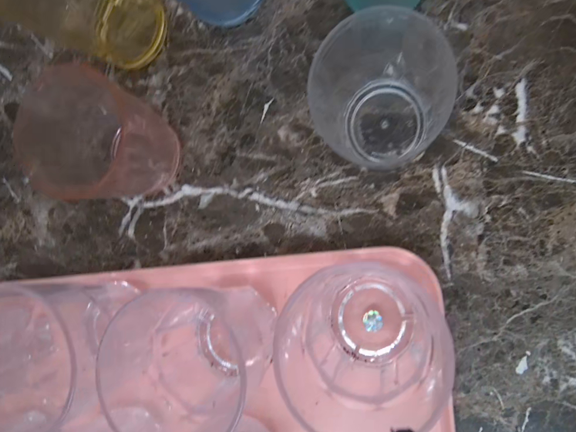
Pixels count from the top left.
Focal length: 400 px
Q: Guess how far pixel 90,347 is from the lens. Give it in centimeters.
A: 23
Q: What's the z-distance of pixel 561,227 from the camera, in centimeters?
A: 24
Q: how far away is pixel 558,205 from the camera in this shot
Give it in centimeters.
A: 24
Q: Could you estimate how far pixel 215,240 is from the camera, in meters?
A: 0.30
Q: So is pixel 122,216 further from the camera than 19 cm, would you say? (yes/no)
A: yes
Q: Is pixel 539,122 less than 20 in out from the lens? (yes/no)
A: yes
